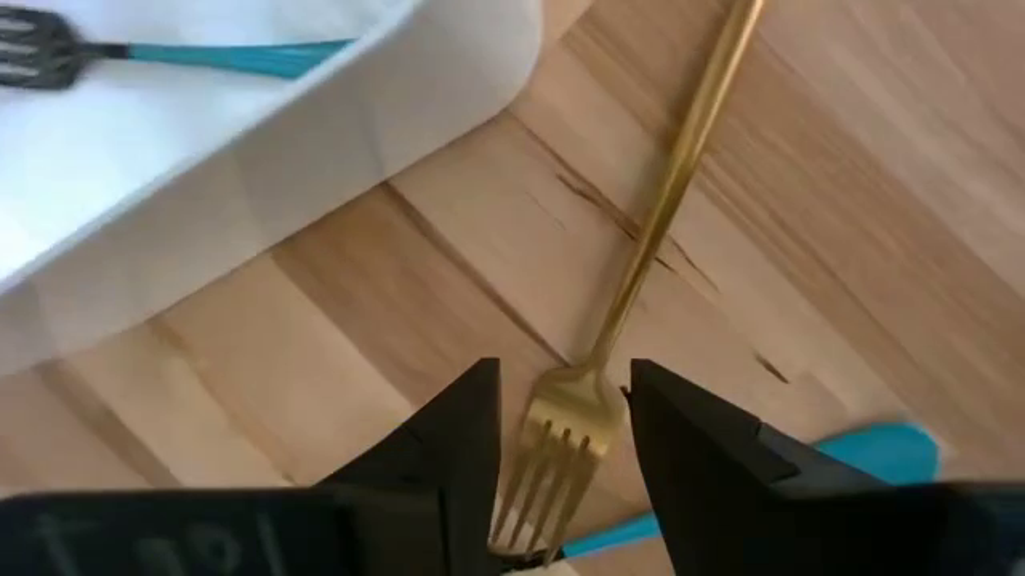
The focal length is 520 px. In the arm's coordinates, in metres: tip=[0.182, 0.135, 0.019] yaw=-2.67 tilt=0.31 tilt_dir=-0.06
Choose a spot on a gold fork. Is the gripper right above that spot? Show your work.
Gold fork: at (643, 274)
Going straight down, the gripper lands at: (593, 333)
Error right in the image: about 0.012 m
Error up in the image: about 0.017 m
Image right, in the arm's axes = (cos(yaw), sin(yaw)) = (cos(-2.67), sin(-2.67)) = (-0.891, -0.454)
Image up, in the arm's axes = (-sin(yaw), cos(yaw)) = (0.454, -0.891)
Move = error right * image right + error up * image up = 0.012 * (-0.891, -0.454) + 0.017 * (0.454, -0.891) = (-0.003, -0.021) m
Target = tip + move = (0.182, 0.135) + (-0.003, -0.021) = (0.179, 0.114) m
Length of the move = sqrt((-0.003)^2 + (-0.021)^2) = 0.021 m
Lined up (within 0.02 m)? 0.021 >= 0.02, so no
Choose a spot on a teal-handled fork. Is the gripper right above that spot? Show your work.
Teal-handled fork: at (176, 58)
Going straight down, the gripper lands at: (593, 333)
Error right in the image: about -0.120 m
Error up in the image: about 0.075 m
Image right, in the arm's axes = (cos(yaw), sin(yaw)) = (cos(-2.67), sin(-2.67)) = (-0.891, -0.454)
Image up, in the arm's axes = (-sin(yaw), cos(yaw)) = (0.454, -0.891)
Move = error right * image right + error up * image up = -0.120 * (-0.891, -0.454) + 0.075 * (0.454, -0.891) = (0.141, -0.012) m
Target = tip + move = (0.182, 0.135) + (0.141, -0.012) = (0.323, 0.123) m
Length of the move = sqrt(0.141^2 + (-0.012)^2) = 0.142 m
Lined up (within 0.02 m)? 0.142 >= 0.02, so no
